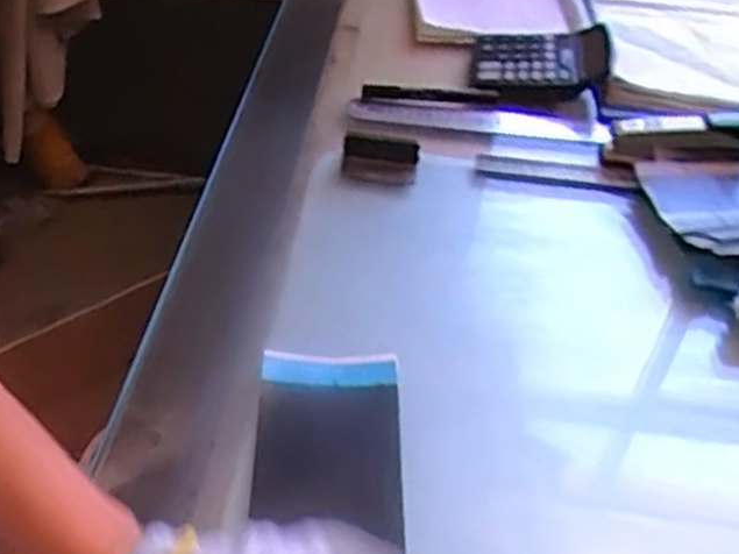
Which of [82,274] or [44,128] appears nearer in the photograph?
[82,274]

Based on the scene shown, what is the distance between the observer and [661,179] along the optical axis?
0.847m

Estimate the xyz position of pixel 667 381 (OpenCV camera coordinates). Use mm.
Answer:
(243, 85, 714)

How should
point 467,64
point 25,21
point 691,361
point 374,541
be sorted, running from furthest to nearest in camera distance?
point 25,21 > point 467,64 > point 691,361 > point 374,541

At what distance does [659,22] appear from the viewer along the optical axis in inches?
49.69

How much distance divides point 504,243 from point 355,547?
0.370 metres

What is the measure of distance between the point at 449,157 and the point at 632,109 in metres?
0.252

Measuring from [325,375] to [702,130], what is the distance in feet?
1.729

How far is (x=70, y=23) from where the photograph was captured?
70.89 inches

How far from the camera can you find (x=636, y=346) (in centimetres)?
73.1

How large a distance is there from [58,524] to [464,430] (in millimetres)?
304

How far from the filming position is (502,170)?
83.1cm

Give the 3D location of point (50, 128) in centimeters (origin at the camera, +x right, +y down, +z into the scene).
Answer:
(-78.4, -36.5, 209.8)

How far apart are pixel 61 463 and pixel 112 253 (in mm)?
1466

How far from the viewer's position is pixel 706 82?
1.041m

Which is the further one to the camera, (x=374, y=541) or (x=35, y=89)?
(x=35, y=89)

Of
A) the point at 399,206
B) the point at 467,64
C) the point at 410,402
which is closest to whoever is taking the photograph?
the point at 410,402

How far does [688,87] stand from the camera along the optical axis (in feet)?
3.505

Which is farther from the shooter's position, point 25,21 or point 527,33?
point 25,21

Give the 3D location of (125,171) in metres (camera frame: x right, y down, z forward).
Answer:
(-0.615, -0.265, 2.154)

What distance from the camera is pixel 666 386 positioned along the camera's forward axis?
0.713 metres

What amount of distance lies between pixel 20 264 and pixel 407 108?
128.9cm

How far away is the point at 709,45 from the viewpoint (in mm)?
1258
